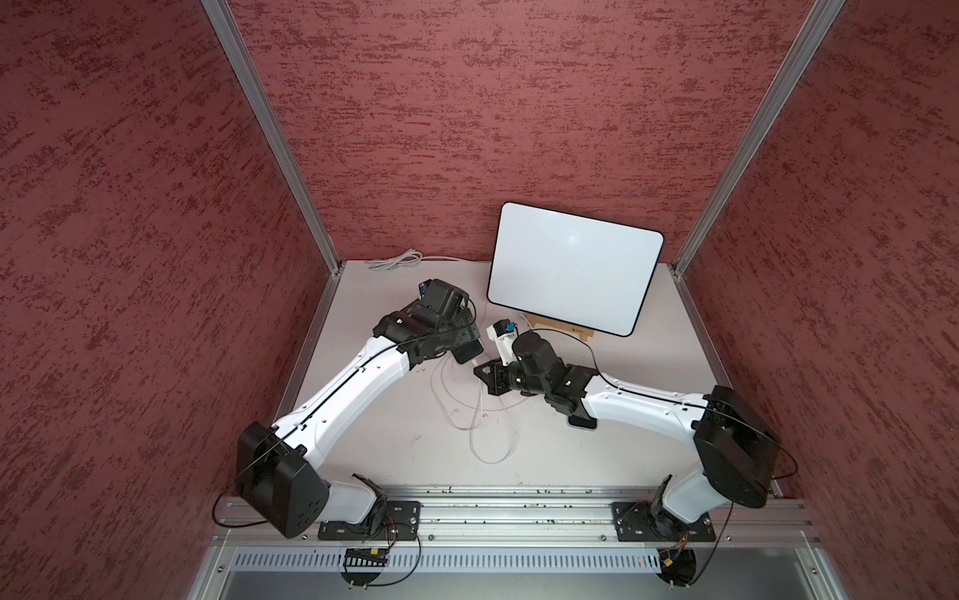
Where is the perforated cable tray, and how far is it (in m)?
(314, 560), 0.709 m
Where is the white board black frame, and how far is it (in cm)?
(582, 271), 91.8 cm
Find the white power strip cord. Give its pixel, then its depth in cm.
(411, 255), 121.2 cm
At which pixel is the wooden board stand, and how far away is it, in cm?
(584, 334), 102.2 cm
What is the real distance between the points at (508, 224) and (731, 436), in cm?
66.5
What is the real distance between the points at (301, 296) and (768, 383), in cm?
126.6
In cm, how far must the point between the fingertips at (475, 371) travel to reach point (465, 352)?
5.0
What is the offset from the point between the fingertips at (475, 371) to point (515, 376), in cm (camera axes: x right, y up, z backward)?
8.3, 1.2, 10.6
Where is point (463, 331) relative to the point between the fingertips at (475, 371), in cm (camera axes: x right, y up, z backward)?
-2.0, 10.0, 10.1
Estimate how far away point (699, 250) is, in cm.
117.6
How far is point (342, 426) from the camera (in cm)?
46.0
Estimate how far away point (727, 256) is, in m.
1.033
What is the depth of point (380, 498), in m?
0.662
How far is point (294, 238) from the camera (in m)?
1.028
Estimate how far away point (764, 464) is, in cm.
45.1
